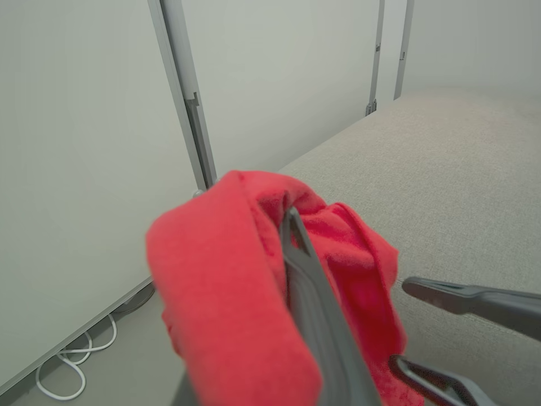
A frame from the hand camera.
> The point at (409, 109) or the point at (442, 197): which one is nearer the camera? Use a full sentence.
Weighing the point at (409, 109) against the point at (442, 197) for camera distance, the nearer is the point at (442, 197).
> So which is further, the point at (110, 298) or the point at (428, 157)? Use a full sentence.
Of the point at (110, 298) and the point at (428, 157), the one farther from the camera is the point at (110, 298).
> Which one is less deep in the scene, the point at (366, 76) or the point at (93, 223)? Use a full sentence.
Looking at the point at (366, 76) and the point at (93, 223), what sits nearer the lens is the point at (93, 223).
